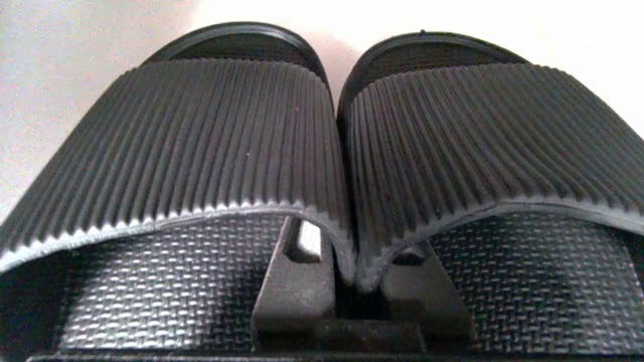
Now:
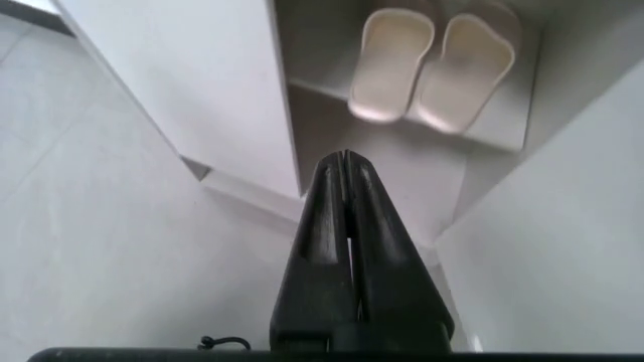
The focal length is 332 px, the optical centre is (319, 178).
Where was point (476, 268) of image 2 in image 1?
out of view
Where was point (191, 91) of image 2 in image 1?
out of view
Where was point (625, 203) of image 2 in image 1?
out of view
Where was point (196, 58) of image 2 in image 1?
out of view
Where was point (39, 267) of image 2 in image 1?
out of view
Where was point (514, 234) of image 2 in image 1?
out of view
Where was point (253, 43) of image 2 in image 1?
out of view
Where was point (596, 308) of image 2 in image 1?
out of view
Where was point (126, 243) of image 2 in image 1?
out of view
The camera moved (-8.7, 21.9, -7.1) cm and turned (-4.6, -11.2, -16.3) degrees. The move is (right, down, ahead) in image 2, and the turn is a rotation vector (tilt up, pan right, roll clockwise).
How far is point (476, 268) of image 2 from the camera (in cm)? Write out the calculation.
Same point in image 1: out of view, so can't triangulate
Depth by eye ≈ 46.9 cm
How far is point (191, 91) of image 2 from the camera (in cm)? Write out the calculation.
Same point in image 1: out of view, so can't triangulate
Depth by eye ≈ 43.9 cm
